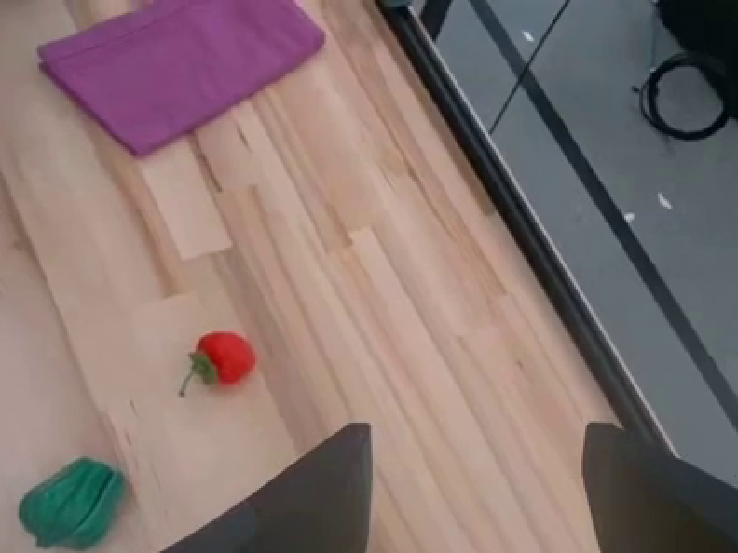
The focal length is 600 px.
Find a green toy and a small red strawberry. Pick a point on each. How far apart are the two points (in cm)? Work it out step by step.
Green toy: pixel (68, 509), depth: about 35.7 cm
Small red strawberry: pixel (224, 356), depth: about 42.8 cm
Gap across the image: about 11.3 cm
Depth gap = 42.8 - 35.7 = 7.1 cm
Distance = sqrt(gap across the image^2 + depth gap^2) = sqrt(11.3^2 + 7.1^2) = 13.3 cm
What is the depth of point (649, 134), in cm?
205.3
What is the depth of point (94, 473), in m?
0.377
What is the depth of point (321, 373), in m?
0.480
